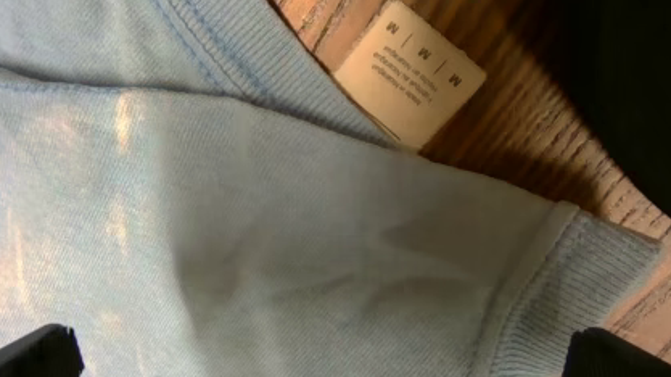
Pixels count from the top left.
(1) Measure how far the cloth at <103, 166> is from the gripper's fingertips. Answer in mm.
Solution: Distance from the claw tips to the cloth at <103, 166> is estimated at 75 mm.
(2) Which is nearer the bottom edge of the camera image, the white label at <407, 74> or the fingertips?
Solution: The fingertips are nearer the bottom of the camera image than the white label at <407, 74>.
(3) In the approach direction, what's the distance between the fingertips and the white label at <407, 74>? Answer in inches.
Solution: For the fingertips to be even with the white label at <407, 74>, the arm must advance 1.6 in.
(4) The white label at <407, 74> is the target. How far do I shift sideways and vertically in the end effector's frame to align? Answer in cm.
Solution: The sideways and vertical offset from the gripper's axis to the white label at <407, 74> is 1.9 cm right and 4.1 cm up.
